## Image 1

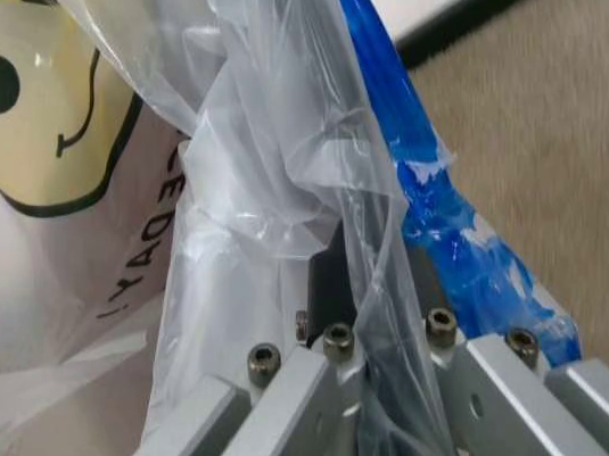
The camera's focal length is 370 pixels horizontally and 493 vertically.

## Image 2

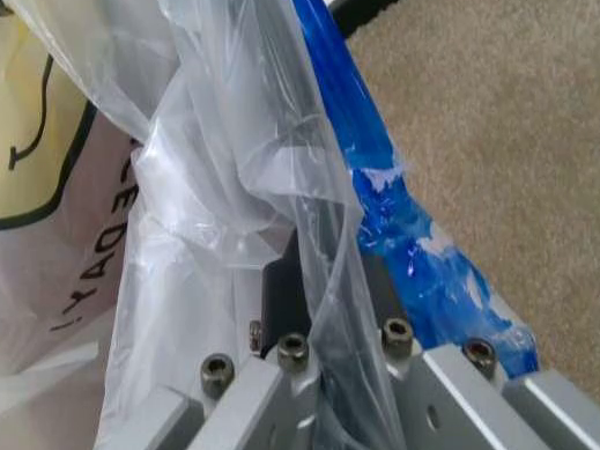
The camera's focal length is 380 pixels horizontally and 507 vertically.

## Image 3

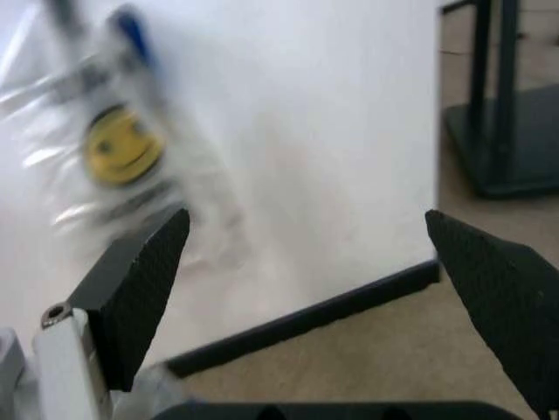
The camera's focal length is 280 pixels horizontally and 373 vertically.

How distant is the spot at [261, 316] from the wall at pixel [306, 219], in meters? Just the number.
0.197
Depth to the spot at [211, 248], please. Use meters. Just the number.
0.471
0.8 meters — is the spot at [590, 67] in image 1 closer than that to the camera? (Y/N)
Y
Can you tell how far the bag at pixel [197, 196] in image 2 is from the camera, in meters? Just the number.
0.125
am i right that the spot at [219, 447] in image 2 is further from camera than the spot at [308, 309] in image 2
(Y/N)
N
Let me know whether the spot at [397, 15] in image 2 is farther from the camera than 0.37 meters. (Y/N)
Y
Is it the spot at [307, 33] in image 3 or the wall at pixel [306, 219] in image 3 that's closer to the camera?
spot at [307, 33] in image 3
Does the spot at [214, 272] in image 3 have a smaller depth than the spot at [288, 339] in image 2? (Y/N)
N
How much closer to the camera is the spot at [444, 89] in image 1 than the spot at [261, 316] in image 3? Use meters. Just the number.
0.121
